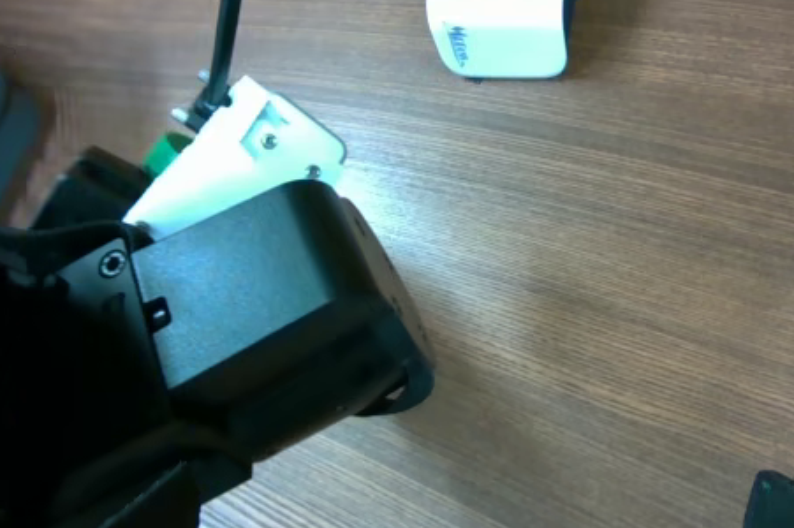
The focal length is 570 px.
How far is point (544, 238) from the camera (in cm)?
36.4
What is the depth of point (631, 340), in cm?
33.2
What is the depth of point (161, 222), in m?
0.201
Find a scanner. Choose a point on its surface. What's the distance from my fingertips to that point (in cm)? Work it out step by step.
Where the fingertips would meet: pixel (470, 498), depth: about 9.5 cm
Scanner: pixel (500, 23), depth: about 35.5 cm
Forward = object depth - fingertip depth = 35.5 - 9.5 = 26.0 cm
Right of the fingertips: about 1.8 cm
Down from the fingertips: about -20.0 cm
Distance = sqrt(forward^2 + right^2 + down^2) = sqrt(26.0^2 + 1.8^2 + (-20.0)^2) = 32.9 cm
